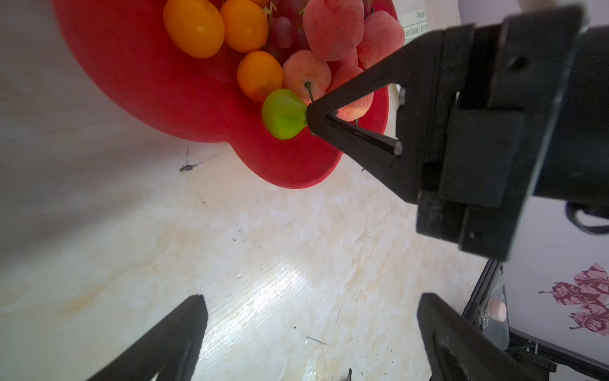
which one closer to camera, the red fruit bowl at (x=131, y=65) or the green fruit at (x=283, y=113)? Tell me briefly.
The red fruit bowl, it seems.

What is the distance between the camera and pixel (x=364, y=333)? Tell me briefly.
Around 27.0 centimeters.

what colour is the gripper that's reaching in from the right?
the gripper is black.

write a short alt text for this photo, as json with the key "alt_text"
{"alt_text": "a black gripper reaching into a bowl of assorted fruit on a table"}

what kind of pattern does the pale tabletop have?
marble-like, with faint tan veins

